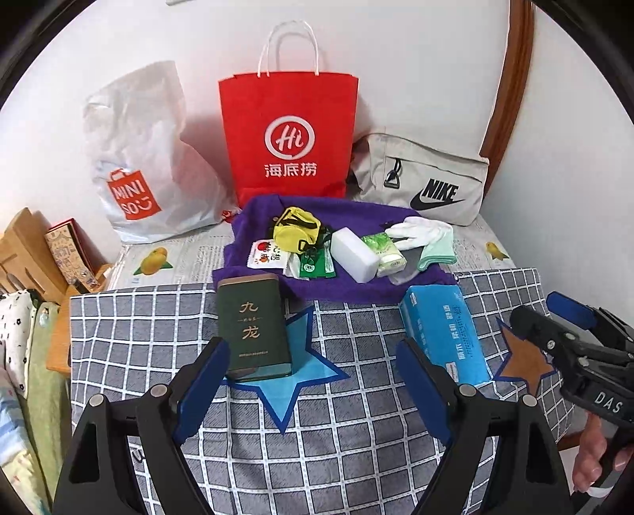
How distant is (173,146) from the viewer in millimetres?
283

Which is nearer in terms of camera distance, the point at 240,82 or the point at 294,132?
the point at 240,82

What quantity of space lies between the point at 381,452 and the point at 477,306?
294mm

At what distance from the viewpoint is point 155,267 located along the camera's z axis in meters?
0.378

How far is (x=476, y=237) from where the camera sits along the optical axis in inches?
19.45

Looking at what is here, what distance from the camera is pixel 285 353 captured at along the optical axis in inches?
9.74

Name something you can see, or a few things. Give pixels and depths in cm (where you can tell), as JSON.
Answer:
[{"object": "blue tissue pack", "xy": [443, 337], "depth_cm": 26.6}, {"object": "red paper bag", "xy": [289, 134], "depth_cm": 36.6}, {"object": "white plastic bag", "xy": [138, 158], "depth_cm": 26.1}, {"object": "white glove", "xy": [424, 232], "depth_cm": 38.2}, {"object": "purple towel", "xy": [340, 277]}, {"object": "brown star", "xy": [522, 364]}]

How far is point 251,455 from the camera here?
0.720 ft

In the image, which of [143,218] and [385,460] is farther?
[143,218]

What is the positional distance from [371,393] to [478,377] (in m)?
0.141

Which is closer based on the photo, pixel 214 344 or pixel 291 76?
pixel 214 344

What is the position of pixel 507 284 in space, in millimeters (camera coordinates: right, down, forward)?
(401, 19, 384)

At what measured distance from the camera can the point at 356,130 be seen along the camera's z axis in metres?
0.490

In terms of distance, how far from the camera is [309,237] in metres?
0.397

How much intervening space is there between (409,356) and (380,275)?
29.5cm

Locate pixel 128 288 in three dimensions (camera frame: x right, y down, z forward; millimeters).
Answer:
(-333, 23, 346)

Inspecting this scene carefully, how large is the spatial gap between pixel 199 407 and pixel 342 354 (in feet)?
0.839

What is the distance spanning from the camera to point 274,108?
325mm
